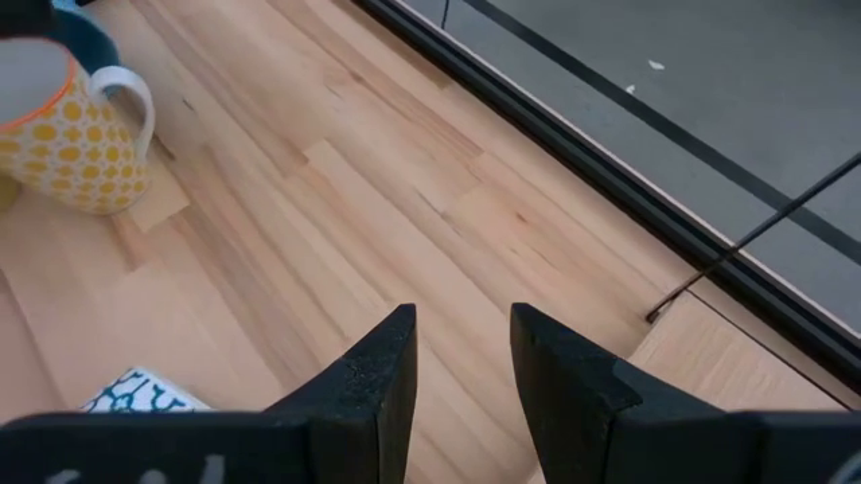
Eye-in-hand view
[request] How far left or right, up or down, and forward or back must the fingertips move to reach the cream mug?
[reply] The fingertips need to go 9.5 inches to the left, 0.5 inches up and 7.4 inches forward.
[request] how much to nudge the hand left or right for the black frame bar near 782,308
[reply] Close to 9.1 inches to the right.
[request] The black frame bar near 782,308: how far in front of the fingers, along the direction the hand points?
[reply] The black frame bar near 782,308 is 6.5 inches ahead.
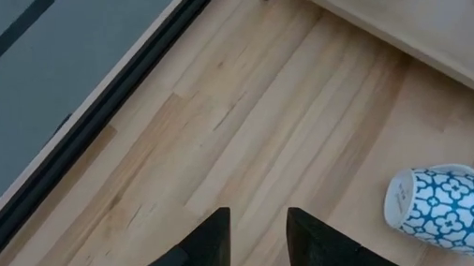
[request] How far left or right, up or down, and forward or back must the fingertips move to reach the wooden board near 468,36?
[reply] The fingertips need to go 10.2 inches to the right, 3.3 inches up and 11.2 inches forward.
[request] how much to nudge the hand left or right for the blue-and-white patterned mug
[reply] Close to 7.7 inches to the right.
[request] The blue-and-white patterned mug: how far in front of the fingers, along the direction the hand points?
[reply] The blue-and-white patterned mug is 5.8 inches ahead.
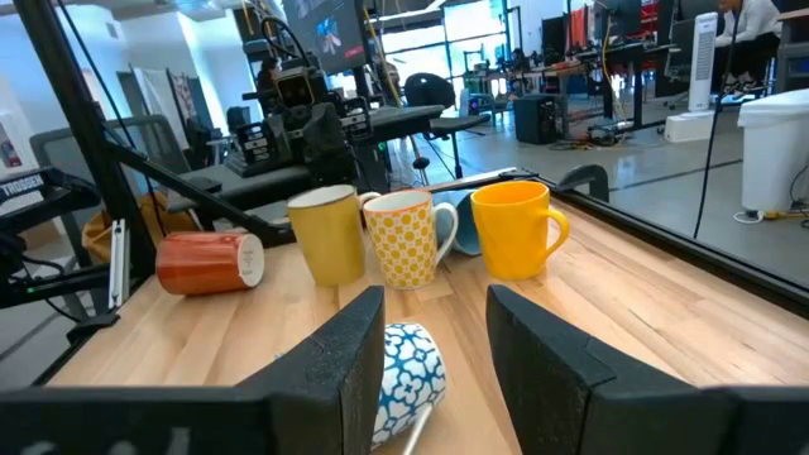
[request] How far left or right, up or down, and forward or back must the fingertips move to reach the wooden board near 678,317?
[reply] The fingertips need to go 9.4 inches to the right, 5.8 inches down and 8.7 inches forward.
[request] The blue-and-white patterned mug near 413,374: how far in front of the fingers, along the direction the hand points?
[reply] The blue-and-white patterned mug near 413,374 is 5.1 inches ahead.
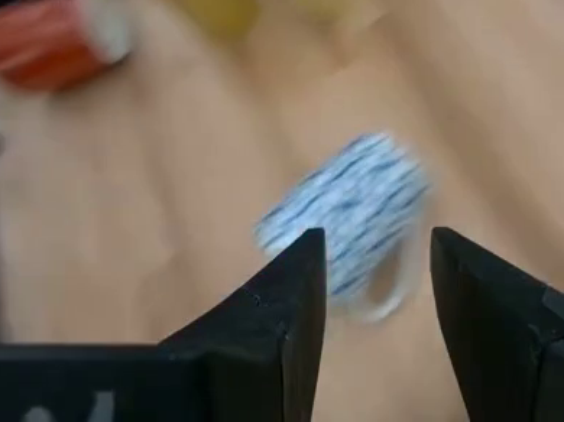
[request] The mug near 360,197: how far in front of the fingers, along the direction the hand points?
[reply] The mug near 360,197 is 6.8 inches ahead.
